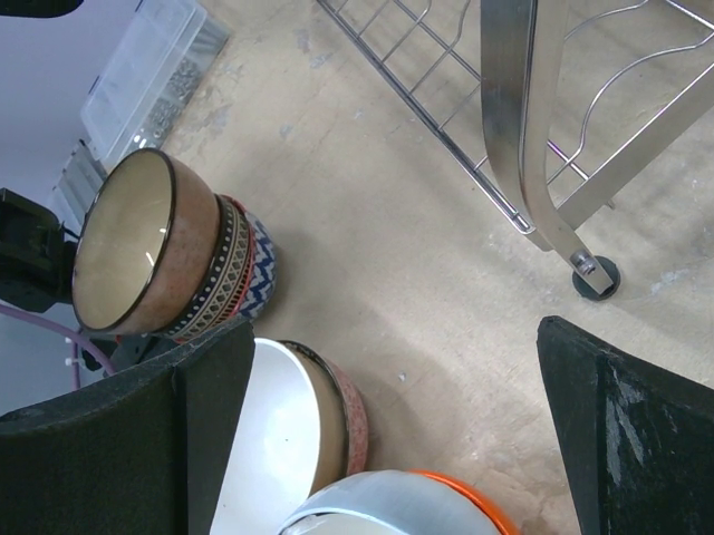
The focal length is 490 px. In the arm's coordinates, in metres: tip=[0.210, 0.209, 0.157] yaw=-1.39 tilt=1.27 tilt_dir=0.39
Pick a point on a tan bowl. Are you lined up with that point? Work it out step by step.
Tan bowl: at (153, 217)
Going straight down, the gripper lands at: (548, 371)
Error right in the picture ≈ -0.253 m
Error up in the picture ≈ 0.119 m
Picture right, in the arm's axes = (cos(yaw), sin(yaw)) = (cos(-1.39), sin(-1.39)) = (0.180, -0.984)
Picture up, in the arm's axes = (-sin(yaw), cos(yaw)) = (0.984, 0.180)
Move = error right × picture right + error up × picture up = -0.253 × (0.180, -0.984) + 0.119 × (0.984, 0.180) = (0.072, 0.270) m
Goal = tip + move = (0.210, 0.209) + (0.072, 0.270) = (0.282, 0.479) m
Distance to move = √(0.072² + 0.270²) = 0.279 m
Lined up (within 0.02 m)? 0.279 ≥ 0.02, so no
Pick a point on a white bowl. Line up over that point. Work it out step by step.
White bowl: at (285, 463)
Going straight down, the gripper lands at: (548, 371)
Error right in the picture ≈ -0.168 m
Error up in the picture ≈ -0.052 m
Picture right, in the arm's axes = (cos(yaw), sin(yaw)) = (cos(-1.39), sin(-1.39)) = (0.180, -0.984)
Picture up, in the arm's axes = (-sin(yaw), cos(yaw)) = (0.984, 0.180)
Move = error right × picture right + error up × picture up = -0.168 × (0.180, -0.984) + (-0.052) × (0.984, 0.180) = (-0.081, 0.156) m
Goal = tip + move = (0.210, 0.209) + (-0.081, 0.156) = (0.129, 0.365) m
Distance to move = √((-0.081)² + 0.156²) = 0.176 m
Lined up before the move (within 0.02 m)? 0.176 ≥ 0.02, so no
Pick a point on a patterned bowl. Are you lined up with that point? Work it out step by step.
Patterned bowl: at (354, 407)
Going straight down, the gripper lands at: (548, 371)
Error right in the picture ≈ -0.098 m
Error up in the picture ≈ -0.018 m
Picture right, in the arm's axes = (cos(yaw), sin(yaw)) = (cos(-1.39), sin(-1.39)) = (0.180, -0.984)
Picture up, in the arm's axes = (-sin(yaw), cos(yaw)) = (0.984, 0.180)
Move = error right × picture right + error up × picture up = -0.098 × (0.180, -0.984) + (-0.018) × (0.984, 0.180) = (-0.035, 0.093) m
Goal = tip + move = (0.210, 0.209) + (-0.035, 0.093) = (0.175, 0.302) m
Distance to move = √((-0.035)² + 0.093²) = 0.099 m
Lined up (within 0.02 m)? 0.099 ≥ 0.02, so no
